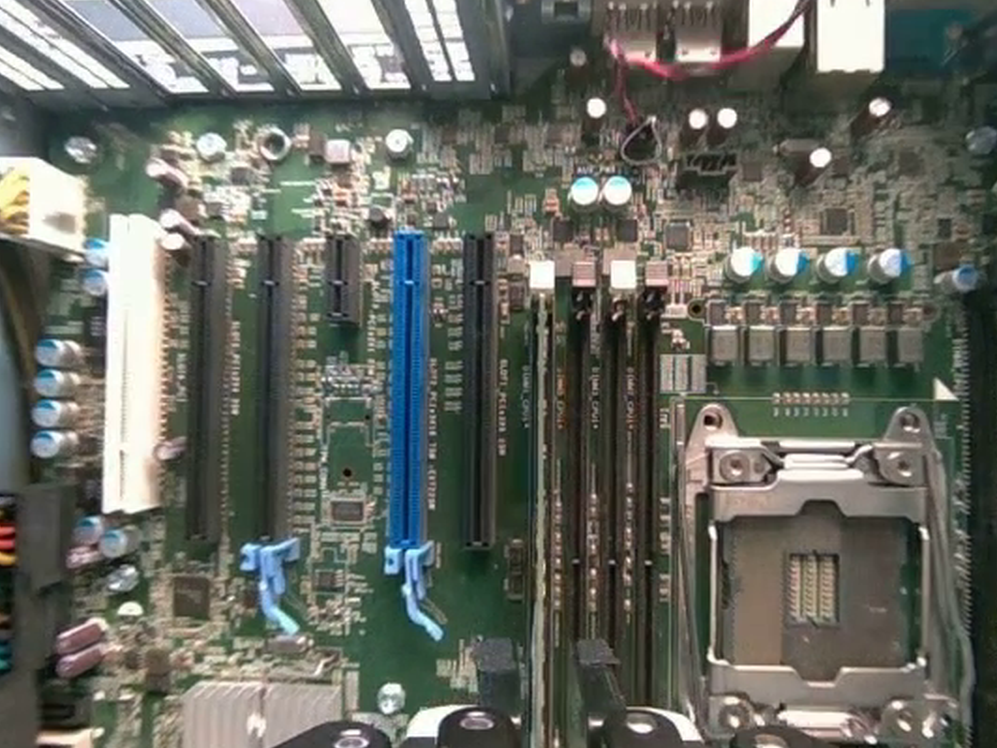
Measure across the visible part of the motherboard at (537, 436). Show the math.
Actual size ≈ 27.6 cm
Endpoints: (32, 446), (969, 429)
Apparent size = √((969 − 32)² + (446 − 429)²) = 937 px
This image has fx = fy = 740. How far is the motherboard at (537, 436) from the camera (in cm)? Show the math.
Depth = focal length × actual size / apparent size = 740 × 27.6 / 937 = 21.8 cm
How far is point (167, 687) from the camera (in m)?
0.221
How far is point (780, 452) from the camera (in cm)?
21.1
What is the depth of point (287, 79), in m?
0.215
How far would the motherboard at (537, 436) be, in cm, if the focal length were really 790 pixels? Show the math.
Depth = focal length × actual size / apparent size = 790 × 27.6 / 937 = 23.3 cm
